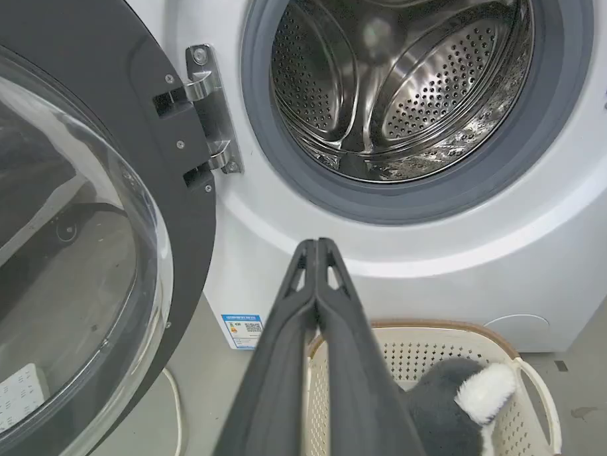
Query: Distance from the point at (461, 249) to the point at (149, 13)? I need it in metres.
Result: around 0.446 m
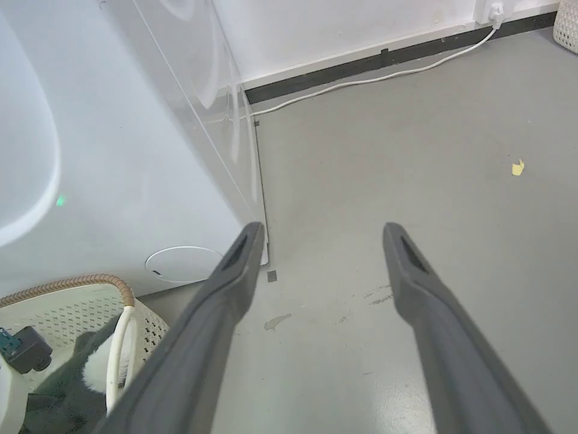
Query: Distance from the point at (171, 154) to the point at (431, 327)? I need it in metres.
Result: around 0.287 m
